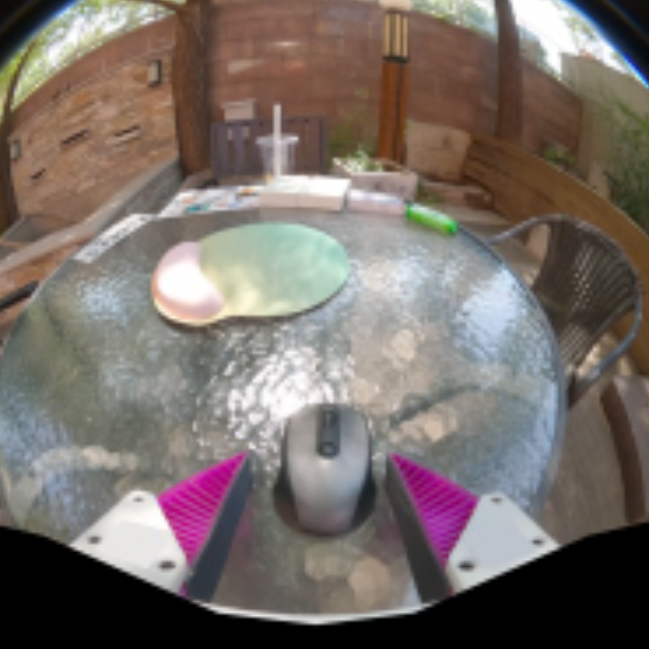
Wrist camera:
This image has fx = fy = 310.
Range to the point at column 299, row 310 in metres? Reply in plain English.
0.306 m or so.

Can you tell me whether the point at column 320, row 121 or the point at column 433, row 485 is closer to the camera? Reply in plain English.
That would be the point at column 433, row 485.

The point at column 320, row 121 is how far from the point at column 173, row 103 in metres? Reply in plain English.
Looks like 2.327 m.

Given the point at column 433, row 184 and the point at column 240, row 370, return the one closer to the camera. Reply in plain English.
It looks like the point at column 240, row 370 is nearer.

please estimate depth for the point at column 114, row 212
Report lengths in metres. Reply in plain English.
About 1.467 m.

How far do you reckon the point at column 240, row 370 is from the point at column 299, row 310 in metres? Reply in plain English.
It comes to 0.089 m.

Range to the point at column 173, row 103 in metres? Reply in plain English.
It's roughly 2.168 m from the lens.

